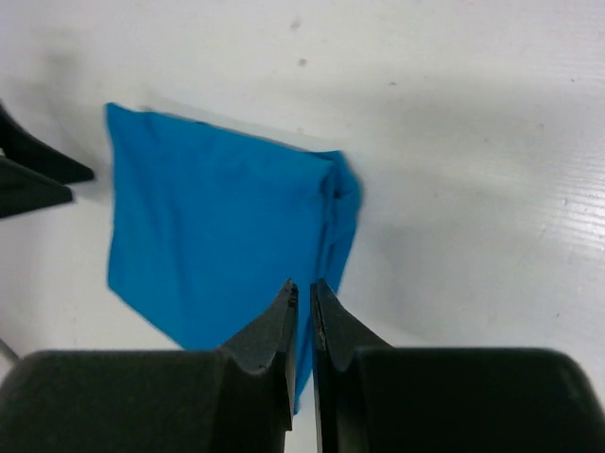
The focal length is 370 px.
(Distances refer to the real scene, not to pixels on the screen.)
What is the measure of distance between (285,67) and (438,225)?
15.7 centimetres

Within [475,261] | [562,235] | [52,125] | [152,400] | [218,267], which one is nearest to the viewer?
[152,400]

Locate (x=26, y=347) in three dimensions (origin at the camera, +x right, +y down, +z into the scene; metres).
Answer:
(-0.453, 0.192, 0.594)

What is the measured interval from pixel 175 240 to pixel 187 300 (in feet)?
0.184

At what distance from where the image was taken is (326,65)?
25.4cm

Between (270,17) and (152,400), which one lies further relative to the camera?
(270,17)

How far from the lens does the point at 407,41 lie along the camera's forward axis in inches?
8.80

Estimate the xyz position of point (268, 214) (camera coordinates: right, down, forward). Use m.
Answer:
(-0.028, -0.011, 0.273)

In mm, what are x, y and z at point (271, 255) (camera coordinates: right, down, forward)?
(-26, 20, 277)

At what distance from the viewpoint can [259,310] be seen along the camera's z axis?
290mm

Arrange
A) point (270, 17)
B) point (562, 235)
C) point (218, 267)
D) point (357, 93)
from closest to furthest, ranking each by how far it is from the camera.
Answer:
point (562, 235) < point (357, 93) < point (270, 17) < point (218, 267)

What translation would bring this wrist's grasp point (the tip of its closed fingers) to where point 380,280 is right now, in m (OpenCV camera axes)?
(0.051, 0.012, 0.102)

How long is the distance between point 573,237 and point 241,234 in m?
0.214

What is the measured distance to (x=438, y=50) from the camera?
0.215 meters

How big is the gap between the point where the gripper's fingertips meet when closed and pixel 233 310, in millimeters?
172

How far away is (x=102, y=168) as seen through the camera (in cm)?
41.5

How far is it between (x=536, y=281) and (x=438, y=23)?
0.157 meters

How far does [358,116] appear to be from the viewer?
246mm

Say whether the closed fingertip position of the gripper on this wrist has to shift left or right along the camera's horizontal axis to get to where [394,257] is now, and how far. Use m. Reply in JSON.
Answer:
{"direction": "right", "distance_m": 0.059}

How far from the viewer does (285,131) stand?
0.277 metres

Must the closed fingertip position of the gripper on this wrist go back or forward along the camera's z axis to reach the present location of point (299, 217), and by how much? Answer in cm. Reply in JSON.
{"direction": "forward", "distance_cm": 10.8}

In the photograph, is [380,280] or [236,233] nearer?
[380,280]

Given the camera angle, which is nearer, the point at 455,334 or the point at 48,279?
the point at 455,334

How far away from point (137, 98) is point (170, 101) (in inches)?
2.03

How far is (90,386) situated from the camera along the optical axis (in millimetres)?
32

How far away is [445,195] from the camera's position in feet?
0.729

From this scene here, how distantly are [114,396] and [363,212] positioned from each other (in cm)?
22.8
